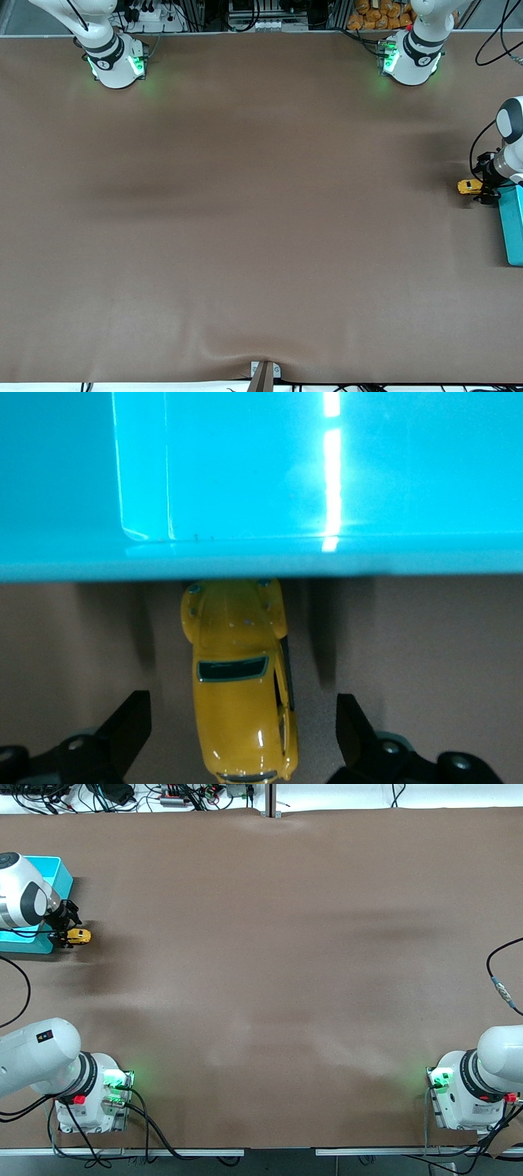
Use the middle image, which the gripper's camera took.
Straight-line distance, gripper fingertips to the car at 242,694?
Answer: approximately 4.0cm
